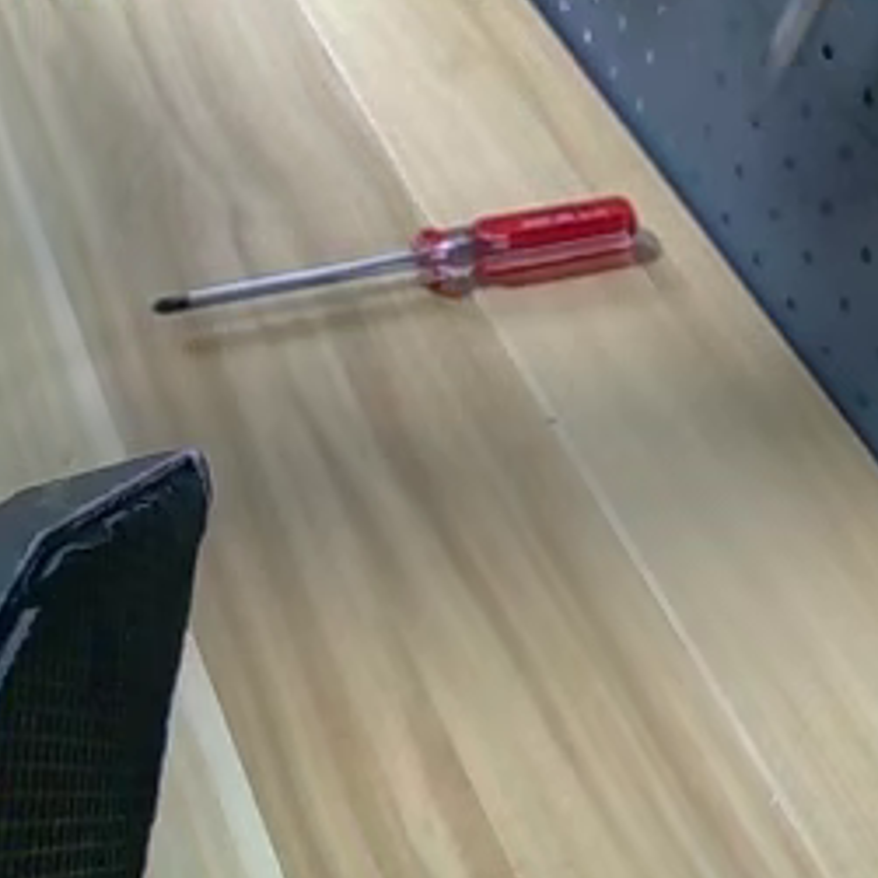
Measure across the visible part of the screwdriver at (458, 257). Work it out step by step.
Physical size ≈ 18.6 cm
Endpoints: (155, 308), (638, 228)
Size in pixels = √((638 − 155)² + (308 − 228)²) = 490 px
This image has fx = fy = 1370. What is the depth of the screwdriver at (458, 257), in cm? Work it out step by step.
Depth = focal length × physical size / size in pixels = 1370 × 18.6 / 490 = 52.0 cm
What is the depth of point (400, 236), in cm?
52.6
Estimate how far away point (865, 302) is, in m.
0.479
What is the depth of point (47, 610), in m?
0.073
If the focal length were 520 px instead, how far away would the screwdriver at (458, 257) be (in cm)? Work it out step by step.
Depth = focal length × physical size / size in pixels = 520 × 18.6 / 490 = 19.7 cm
